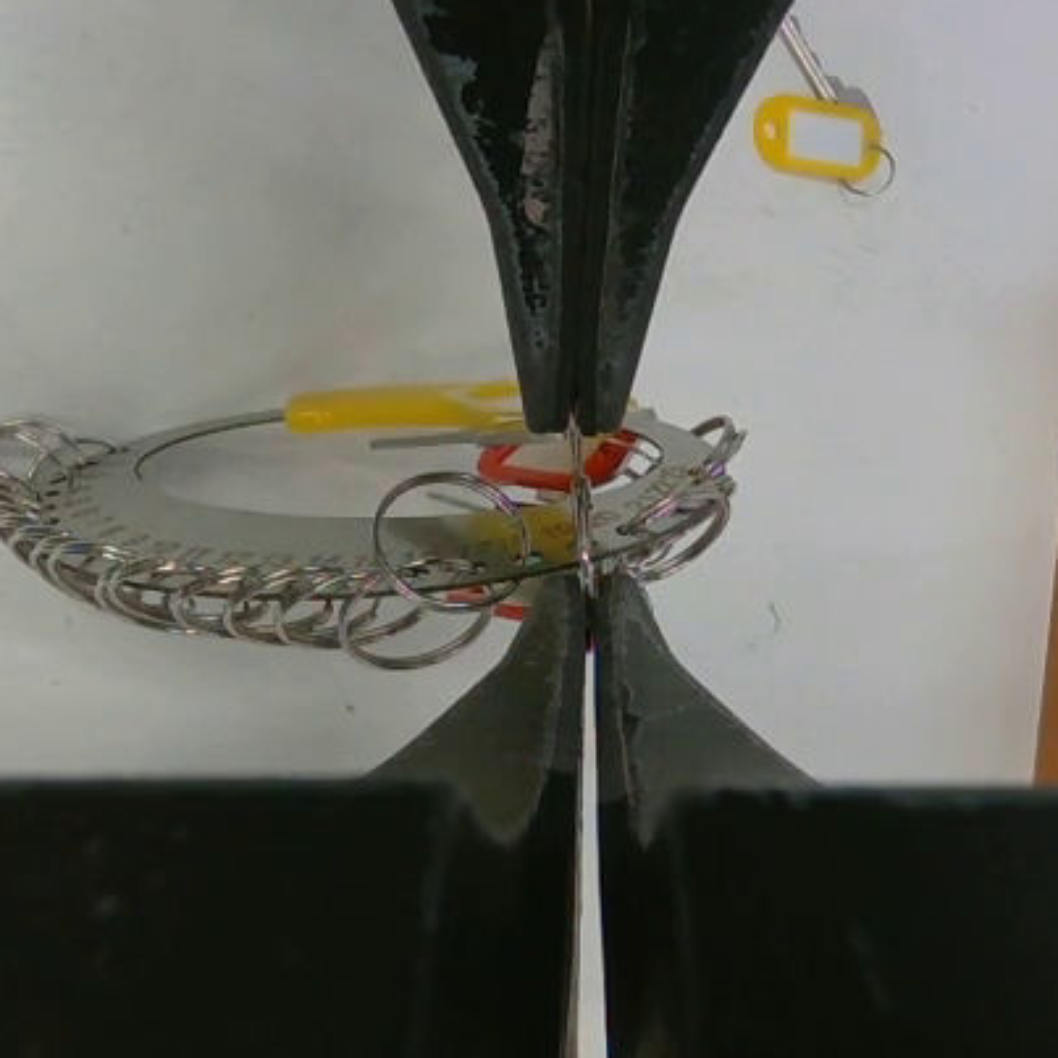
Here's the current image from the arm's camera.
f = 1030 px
gripper aperture needed for the yellow-tagged key located at (807, 135)? Round it. Write numbers in words.
Answer: Two centimetres.
